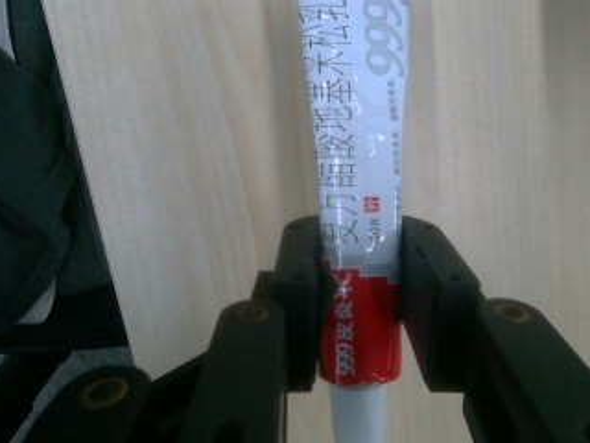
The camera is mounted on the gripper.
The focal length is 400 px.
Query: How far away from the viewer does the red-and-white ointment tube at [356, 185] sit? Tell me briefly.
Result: Close to 8.5cm.
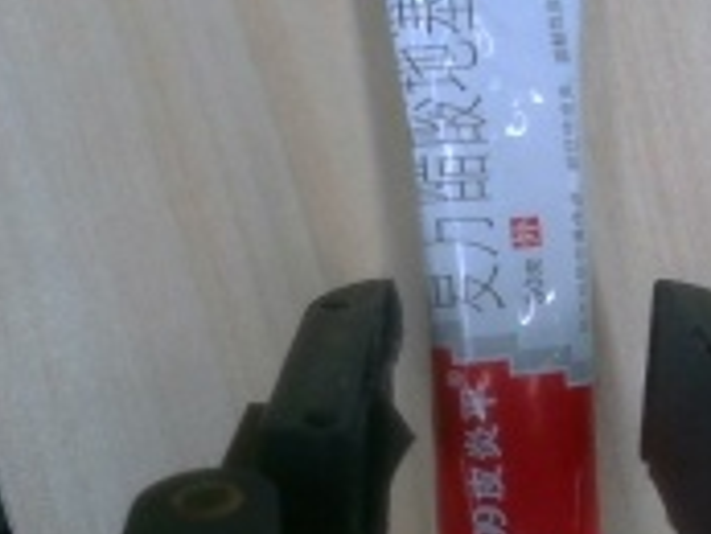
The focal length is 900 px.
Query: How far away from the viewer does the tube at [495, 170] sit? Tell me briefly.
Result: Close to 10.7cm.
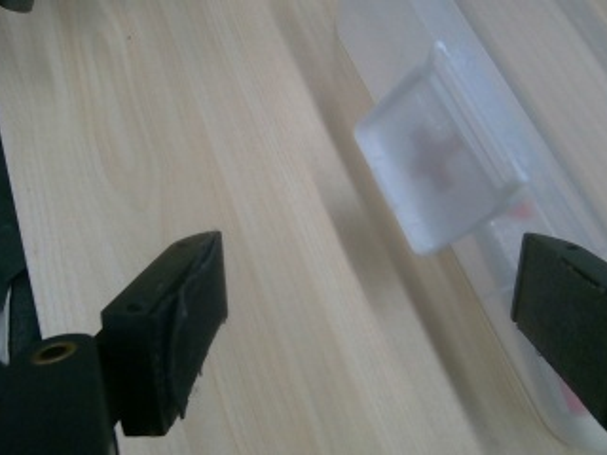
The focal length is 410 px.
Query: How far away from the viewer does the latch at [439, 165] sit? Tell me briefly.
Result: Close to 16.7cm.
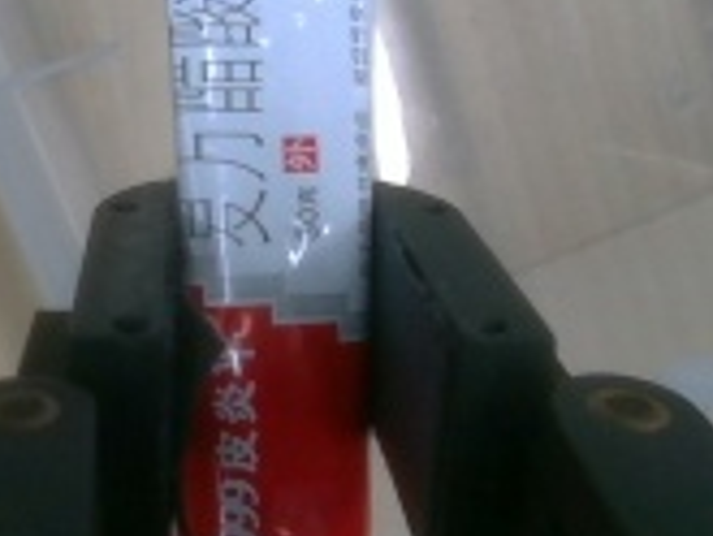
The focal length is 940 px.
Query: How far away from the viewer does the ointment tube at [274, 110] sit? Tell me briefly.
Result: Close to 8.7cm.
